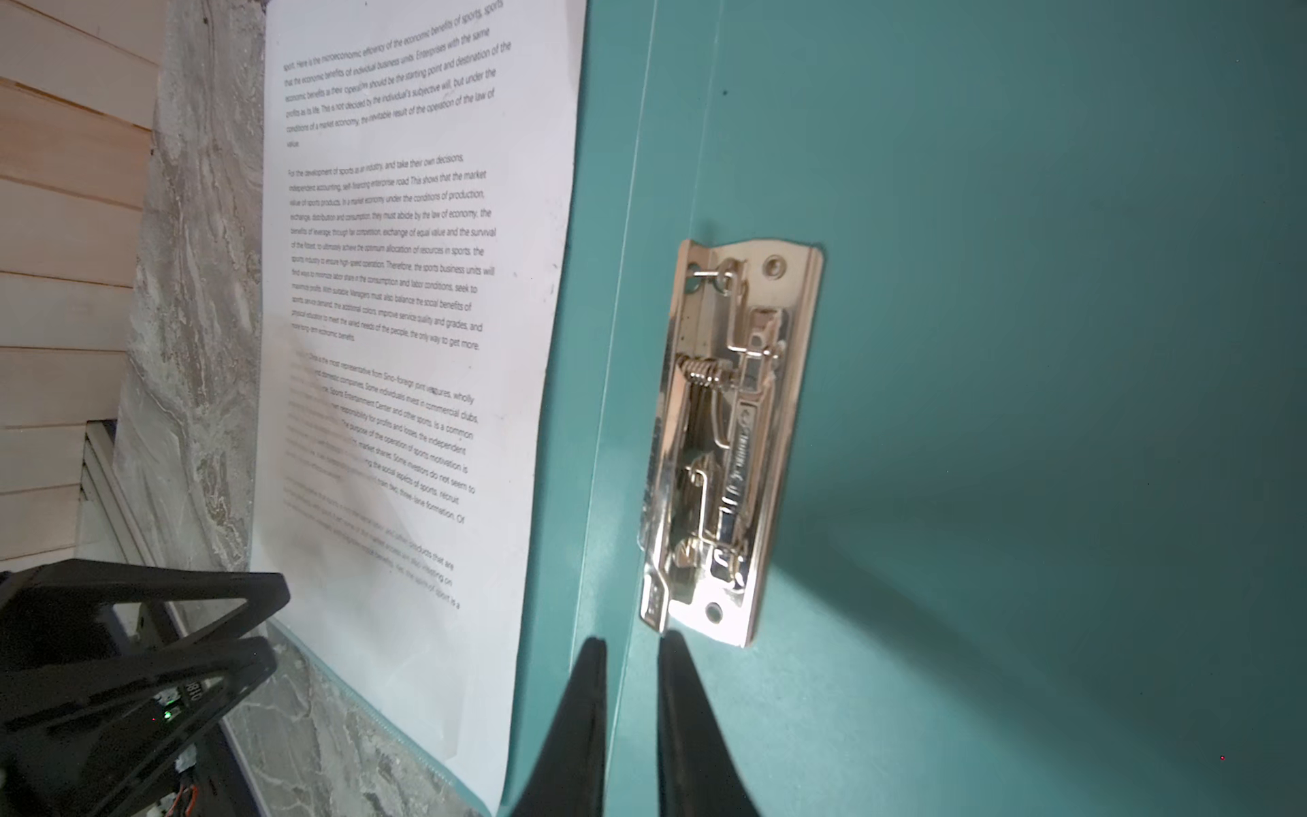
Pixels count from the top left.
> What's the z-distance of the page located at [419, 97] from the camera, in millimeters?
approximately 182mm
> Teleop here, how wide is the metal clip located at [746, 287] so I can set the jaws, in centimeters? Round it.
approximately 4cm
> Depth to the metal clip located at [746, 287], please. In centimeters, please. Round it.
approximately 12cm
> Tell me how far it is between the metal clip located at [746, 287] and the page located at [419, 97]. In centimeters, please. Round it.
approximately 16cm
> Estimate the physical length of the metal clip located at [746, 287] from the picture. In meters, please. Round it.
approximately 0.10m
